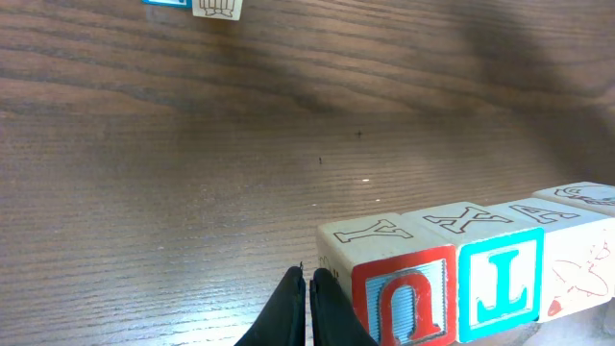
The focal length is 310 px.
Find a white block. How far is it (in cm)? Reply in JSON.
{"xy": [579, 259], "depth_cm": 9.2}
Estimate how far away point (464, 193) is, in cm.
25.9
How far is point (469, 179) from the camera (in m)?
0.262
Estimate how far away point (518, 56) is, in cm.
29.6
